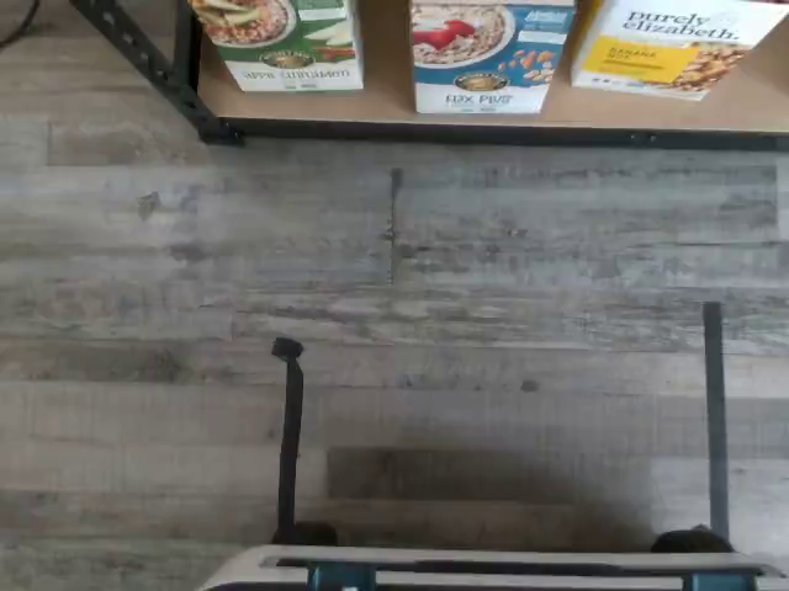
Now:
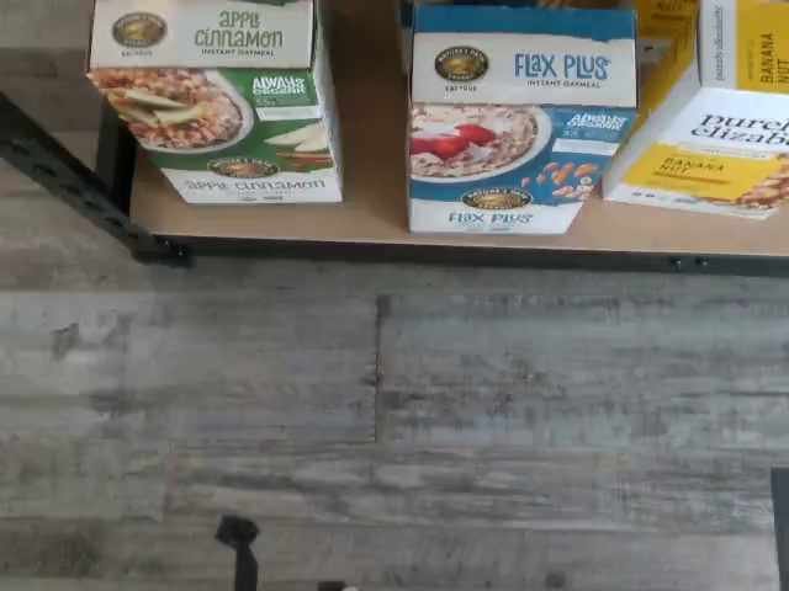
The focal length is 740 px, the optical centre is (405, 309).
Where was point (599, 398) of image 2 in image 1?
[568, 249]
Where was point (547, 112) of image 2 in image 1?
[510, 10]
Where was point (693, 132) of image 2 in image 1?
[624, 26]
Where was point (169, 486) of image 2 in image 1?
[234, 316]
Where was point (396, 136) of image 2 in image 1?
[401, 31]
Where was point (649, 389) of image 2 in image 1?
[608, 241]
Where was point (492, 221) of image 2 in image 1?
[480, 101]
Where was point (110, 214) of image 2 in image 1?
[188, 98]
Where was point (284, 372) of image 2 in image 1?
[319, 230]
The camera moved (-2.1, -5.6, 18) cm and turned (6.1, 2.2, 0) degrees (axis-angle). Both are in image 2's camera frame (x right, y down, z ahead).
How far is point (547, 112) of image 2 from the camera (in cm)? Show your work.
In image 1: (510, 10)
Lens distortion: small
Corrected for the turn = (510, 10) rotated by (-6.1, -2.2, 0) degrees = (478, 99)
Parallax in x = 478 - 547 = -69 px
Pixels from centre = 478 - 405 = 73 px
Depth = (focal length * move right - pixels from centre * move ahead) / parallax = (740 * (-2.1) - 73 * 18) / (-69) = (-1554 - 1314) / (-69) = -2868 / (-69) = 41.6 cm
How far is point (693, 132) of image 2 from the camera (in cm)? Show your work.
In image 1: (624, 26)
Lens distortion: small
Corrected for the turn = (624, 26) rotated by (-6.1, -2.2, 0) degrees = (587, 115)
Parallax in x = 587 - 693 = -106 px
Pixels from centre = 587 - 405 = 182 px
Depth = (focal length * move right - pixels from centre * move ahead) / parallax = (740 * (-2.1) - 182 * 18) / (-106) = (-1554 - 3276) / (-106) = -4830 / (-106) = 45.6 cm
